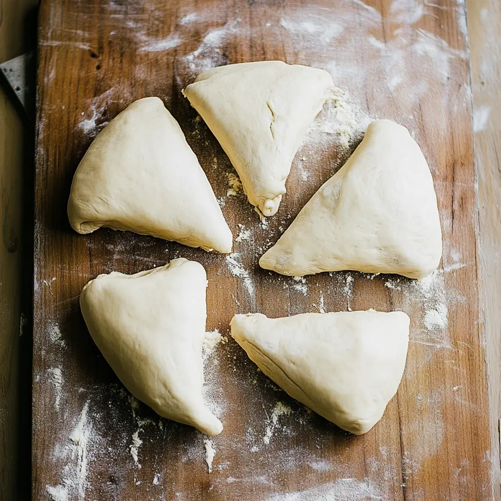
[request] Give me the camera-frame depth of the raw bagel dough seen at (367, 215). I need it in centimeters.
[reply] ~51.0 centimeters
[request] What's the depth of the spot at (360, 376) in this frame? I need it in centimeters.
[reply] ~49.3 centimeters
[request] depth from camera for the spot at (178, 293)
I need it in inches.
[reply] ~19.4 inches
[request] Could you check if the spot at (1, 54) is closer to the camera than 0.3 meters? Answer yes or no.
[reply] no
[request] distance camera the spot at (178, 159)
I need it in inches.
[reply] ~20.1 inches
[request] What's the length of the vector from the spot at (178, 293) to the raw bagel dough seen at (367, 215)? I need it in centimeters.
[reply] ~13.0 centimeters
